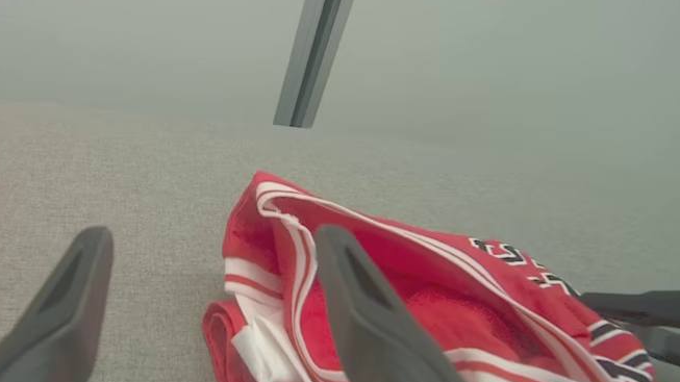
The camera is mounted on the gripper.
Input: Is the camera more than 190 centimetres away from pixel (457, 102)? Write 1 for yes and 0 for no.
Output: 0
